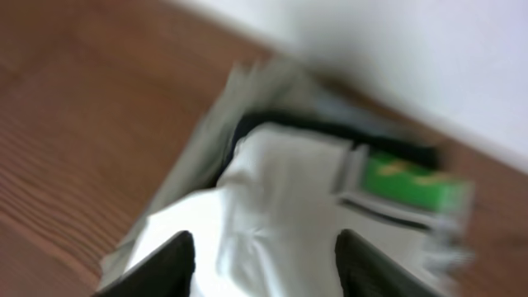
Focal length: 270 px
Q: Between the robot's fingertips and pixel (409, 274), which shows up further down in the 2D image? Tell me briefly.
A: Pixel (409, 274) is further down in the 2D image.
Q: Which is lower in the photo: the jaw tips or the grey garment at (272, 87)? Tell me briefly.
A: In the photo, the jaw tips appear lower than the grey garment at (272, 87).
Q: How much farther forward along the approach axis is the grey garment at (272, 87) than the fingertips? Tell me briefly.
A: 21 cm.
